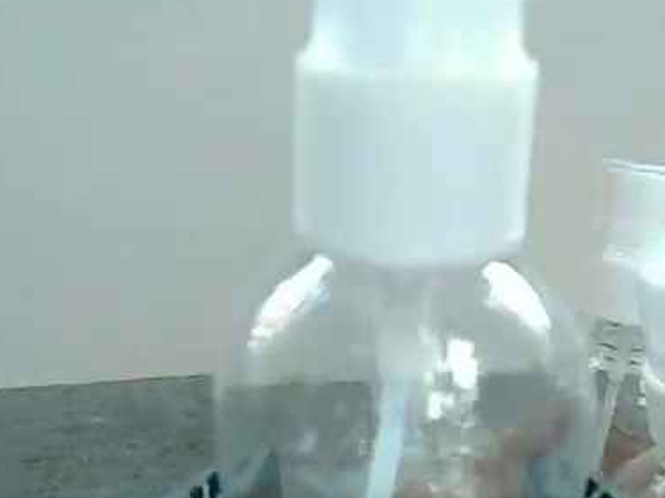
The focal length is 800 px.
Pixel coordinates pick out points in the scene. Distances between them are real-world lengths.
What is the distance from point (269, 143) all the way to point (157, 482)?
0.155 meters

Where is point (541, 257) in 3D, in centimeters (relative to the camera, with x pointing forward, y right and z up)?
(38.8, 10.2, -0.4)

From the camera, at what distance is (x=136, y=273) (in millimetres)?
388

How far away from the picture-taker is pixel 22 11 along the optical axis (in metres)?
0.347

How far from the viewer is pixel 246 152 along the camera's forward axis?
1.202ft

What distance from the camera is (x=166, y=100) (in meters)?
0.358

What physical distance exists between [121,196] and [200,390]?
0.332 ft

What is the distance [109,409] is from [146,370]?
31 mm

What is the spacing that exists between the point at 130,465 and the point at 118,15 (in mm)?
189

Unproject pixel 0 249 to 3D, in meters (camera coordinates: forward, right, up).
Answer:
(0.383, -0.154, -0.001)

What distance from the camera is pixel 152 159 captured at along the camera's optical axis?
0.367m

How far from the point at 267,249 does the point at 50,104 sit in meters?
0.113

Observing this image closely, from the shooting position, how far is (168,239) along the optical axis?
38.1cm

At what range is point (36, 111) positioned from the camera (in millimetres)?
360

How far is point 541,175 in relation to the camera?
372 mm

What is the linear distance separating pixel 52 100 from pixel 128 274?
85 mm

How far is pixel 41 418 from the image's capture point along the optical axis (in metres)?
0.383

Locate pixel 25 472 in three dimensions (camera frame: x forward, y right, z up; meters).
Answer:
(0.344, -0.131, -0.096)
